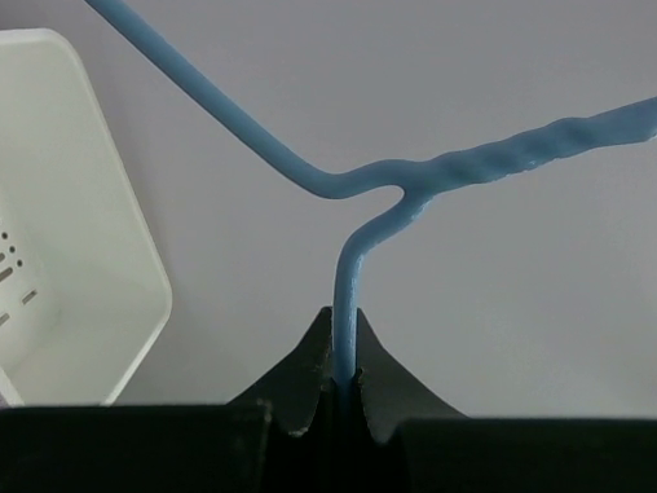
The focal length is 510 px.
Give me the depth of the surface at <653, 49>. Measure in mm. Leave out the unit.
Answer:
483
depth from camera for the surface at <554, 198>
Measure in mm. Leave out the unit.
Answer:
546
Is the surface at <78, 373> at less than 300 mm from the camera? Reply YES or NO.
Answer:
NO
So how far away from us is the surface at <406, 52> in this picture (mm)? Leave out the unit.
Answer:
528
